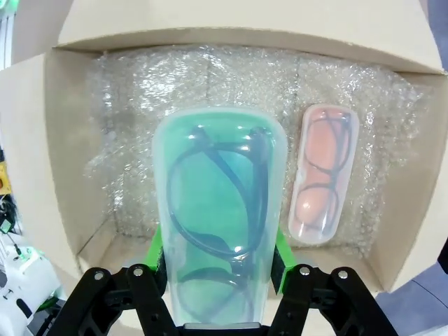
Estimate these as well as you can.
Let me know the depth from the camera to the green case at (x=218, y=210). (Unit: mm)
That's 111 millimeters.

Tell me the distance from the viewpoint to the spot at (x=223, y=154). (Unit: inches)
About 4.1 inches.

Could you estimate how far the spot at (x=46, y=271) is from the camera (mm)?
540 millimeters, roughly.

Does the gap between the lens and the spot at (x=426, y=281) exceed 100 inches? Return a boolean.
false

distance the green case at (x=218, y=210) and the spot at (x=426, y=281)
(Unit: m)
Around 2.139 meters.

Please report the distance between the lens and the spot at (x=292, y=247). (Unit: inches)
Maybe 12.6 inches.

